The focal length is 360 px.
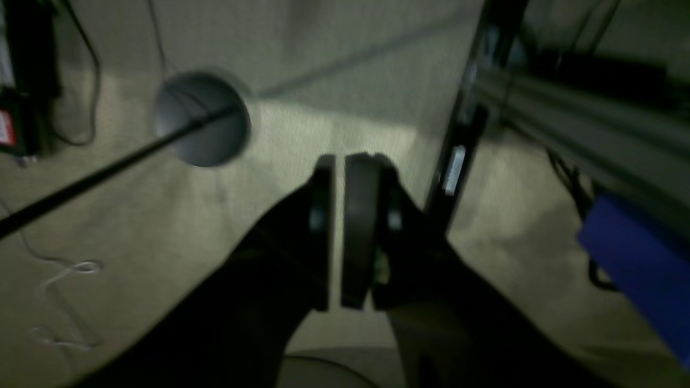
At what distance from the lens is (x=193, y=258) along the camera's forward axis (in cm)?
57.9

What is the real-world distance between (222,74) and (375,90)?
19.3 cm

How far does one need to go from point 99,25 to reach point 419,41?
15.45 inches

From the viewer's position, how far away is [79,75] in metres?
0.485

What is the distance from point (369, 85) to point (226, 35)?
0.182 metres

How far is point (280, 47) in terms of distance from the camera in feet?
1.440

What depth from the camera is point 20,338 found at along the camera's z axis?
72.9cm

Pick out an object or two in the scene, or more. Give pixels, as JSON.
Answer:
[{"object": "black frame leg", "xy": [474, 96]}, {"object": "blue box", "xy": [672, 281]}]

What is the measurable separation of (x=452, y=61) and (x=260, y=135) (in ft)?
0.840

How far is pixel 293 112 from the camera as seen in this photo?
46.6cm

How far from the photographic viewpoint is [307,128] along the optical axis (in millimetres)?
471

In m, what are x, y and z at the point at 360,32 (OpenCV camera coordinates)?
(0.019, -0.186, 0.419)

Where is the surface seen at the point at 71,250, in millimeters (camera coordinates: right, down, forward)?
(-461, 95, 611)

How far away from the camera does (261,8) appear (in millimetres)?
425

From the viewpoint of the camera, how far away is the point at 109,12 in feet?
1.471

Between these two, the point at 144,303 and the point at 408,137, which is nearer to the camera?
the point at 408,137

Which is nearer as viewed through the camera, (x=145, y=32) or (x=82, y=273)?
(x=145, y=32)

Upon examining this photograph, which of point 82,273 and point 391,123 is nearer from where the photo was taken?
point 391,123
